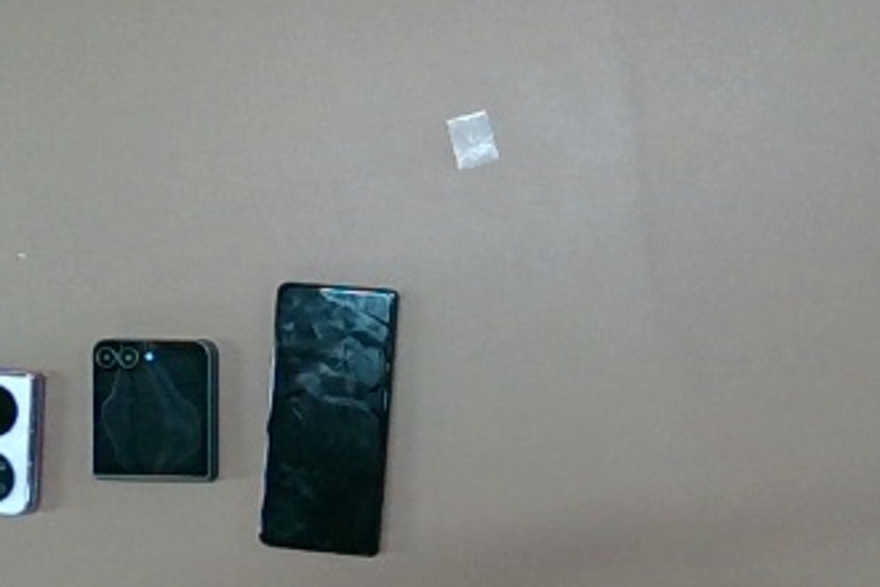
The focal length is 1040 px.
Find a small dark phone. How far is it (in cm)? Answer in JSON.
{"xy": [326, 470], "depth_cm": 60.9}
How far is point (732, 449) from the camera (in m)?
0.601
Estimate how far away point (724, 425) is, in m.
0.601
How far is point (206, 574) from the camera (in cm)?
62.2
